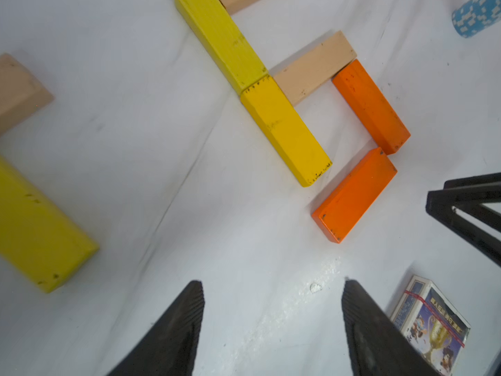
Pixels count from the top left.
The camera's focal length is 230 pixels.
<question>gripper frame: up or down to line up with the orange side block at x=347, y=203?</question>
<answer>down</answer>
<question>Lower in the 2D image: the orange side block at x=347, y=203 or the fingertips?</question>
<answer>the fingertips</answer>
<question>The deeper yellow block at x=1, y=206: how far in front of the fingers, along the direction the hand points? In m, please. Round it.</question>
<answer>~0.04 metres</answer>
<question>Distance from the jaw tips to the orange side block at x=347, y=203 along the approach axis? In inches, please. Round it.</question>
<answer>~4 inches</answer>
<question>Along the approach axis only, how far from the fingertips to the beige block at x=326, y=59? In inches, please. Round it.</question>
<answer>~7 inches</answer>
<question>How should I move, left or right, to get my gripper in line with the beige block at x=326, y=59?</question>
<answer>right</answer>
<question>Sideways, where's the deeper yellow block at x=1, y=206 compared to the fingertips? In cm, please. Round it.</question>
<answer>15 centimetres left</answer>
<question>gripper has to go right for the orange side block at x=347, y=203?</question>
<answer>yes</answer>
